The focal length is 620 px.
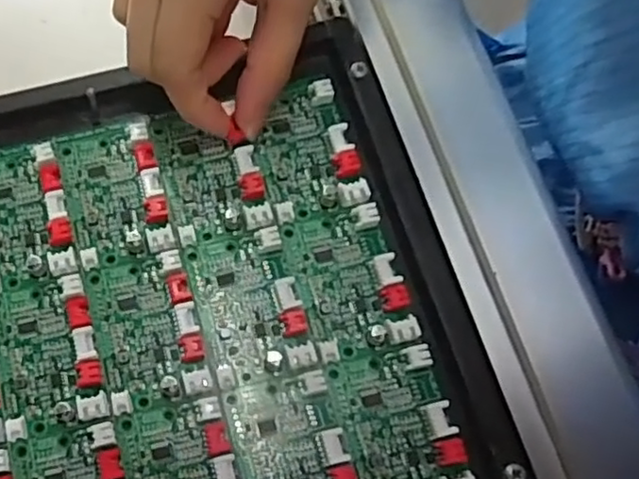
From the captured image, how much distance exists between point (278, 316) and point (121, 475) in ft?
0.272

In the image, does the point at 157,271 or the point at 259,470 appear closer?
the point at 259,470

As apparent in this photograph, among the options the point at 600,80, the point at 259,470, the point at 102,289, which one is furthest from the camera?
the point at 600,80

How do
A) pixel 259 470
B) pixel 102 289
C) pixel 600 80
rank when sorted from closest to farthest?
pixel 259 470
pixel 102 289
pixel 600 80

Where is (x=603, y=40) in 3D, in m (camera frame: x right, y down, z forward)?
(0.092, -0.064, 0.251)

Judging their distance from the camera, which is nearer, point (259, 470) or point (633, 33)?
point (259, 470)

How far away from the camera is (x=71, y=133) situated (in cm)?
25.8

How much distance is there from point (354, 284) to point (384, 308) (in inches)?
0.59

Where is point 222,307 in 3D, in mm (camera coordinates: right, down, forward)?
(-37, 26, 235)

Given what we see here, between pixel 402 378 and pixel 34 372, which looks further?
pixel 402 378

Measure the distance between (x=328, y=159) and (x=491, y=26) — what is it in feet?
3.817

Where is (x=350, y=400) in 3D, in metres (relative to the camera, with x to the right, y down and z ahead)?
(0.011, 0.059, 0.228)

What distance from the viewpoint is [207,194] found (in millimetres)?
256

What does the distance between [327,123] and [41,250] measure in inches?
5.11

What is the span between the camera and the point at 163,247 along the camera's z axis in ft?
0.780

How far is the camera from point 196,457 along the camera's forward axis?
20.8 cm

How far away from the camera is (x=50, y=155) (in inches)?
9.75

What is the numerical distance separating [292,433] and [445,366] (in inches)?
2.39

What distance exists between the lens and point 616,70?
0.250 meters

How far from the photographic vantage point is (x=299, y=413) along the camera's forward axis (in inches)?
8.79

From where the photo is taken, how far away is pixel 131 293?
232 millimetres

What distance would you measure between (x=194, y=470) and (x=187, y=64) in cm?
14.3

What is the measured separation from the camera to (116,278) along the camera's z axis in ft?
0.766
